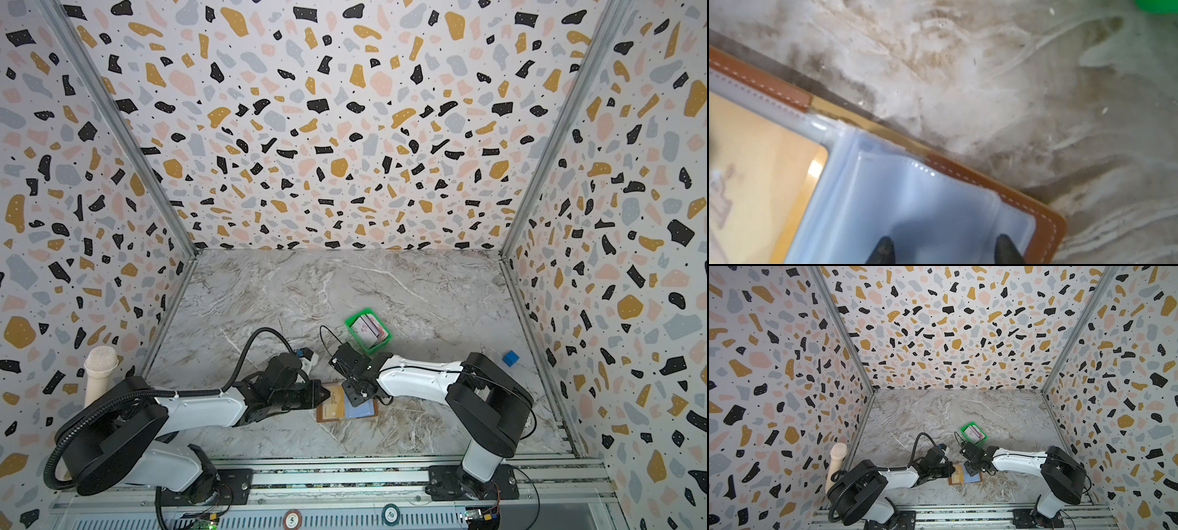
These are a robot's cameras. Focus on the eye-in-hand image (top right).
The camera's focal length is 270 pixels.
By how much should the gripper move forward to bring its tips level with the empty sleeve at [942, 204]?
6 mm

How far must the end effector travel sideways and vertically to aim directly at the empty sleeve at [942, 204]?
left: 0 mm, then up: 14 mm

